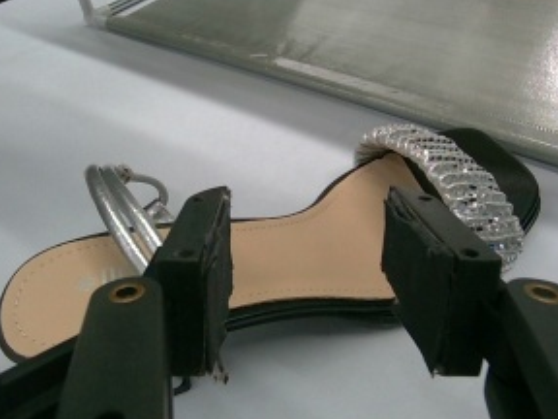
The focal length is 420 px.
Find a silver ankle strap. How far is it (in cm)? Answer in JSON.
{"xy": [473, 198], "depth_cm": 16.3}
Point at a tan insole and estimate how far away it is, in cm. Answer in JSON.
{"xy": [309, 253], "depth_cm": 17.6}
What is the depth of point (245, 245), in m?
0.17
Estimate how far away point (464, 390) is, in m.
0.16
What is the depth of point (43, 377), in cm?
6.2
